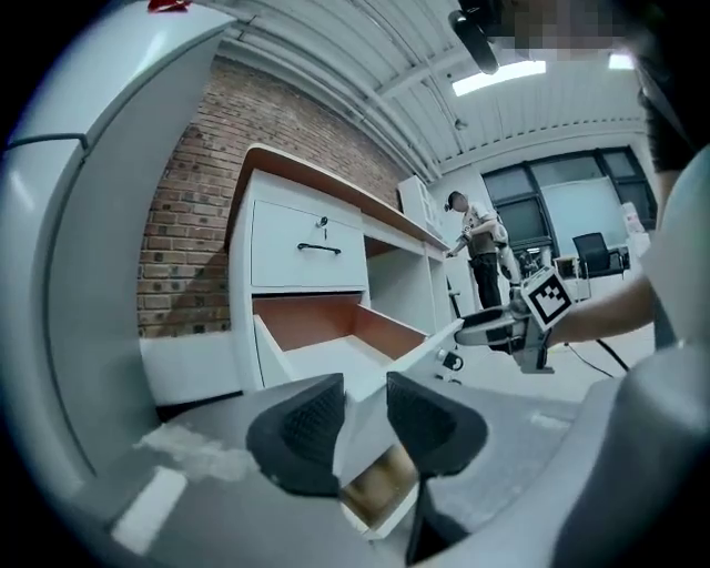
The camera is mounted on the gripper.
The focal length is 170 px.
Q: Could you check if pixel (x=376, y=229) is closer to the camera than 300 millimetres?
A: no
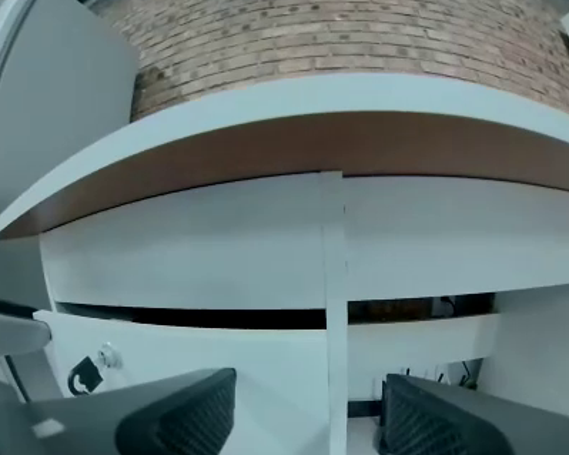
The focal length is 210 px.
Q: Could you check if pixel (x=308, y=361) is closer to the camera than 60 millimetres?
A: no
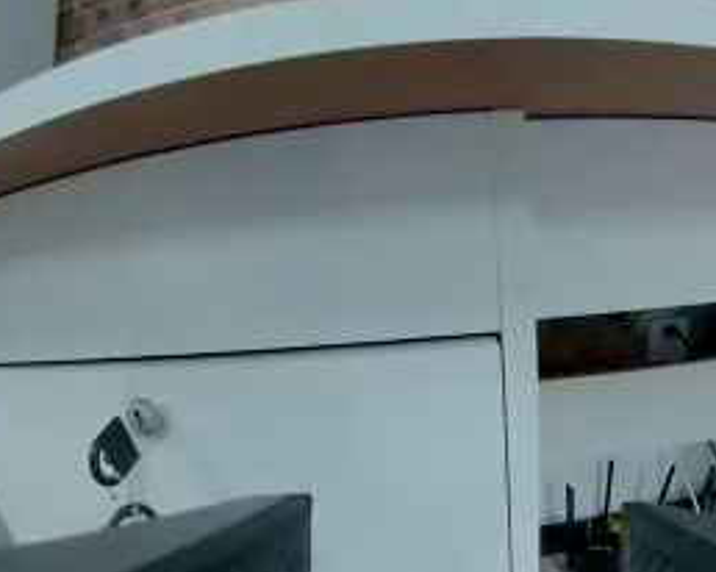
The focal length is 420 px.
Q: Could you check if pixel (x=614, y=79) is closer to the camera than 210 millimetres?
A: yes
